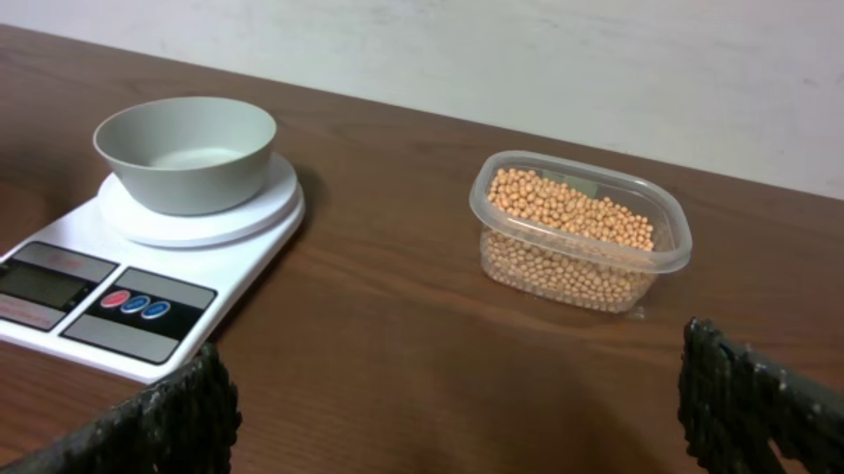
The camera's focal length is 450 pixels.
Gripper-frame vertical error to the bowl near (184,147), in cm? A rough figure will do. It's 3 cm down in the gripper's frame.
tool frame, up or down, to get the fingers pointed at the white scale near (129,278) Move the gripper down.
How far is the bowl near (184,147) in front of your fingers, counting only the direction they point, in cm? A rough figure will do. Roughly 30 cm.
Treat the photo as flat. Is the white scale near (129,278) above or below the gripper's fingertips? In the photo, the white scale near (129,278) is above the gripper's fingertips.
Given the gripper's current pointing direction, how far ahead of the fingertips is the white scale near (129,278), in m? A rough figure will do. 0.18 m forward.
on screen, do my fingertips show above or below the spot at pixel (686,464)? In the photo, the fingertips are above the spot at pixel (686,464).
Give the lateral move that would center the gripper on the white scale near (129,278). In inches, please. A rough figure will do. 8 in to the left, roughly.
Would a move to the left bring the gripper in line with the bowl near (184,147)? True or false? True
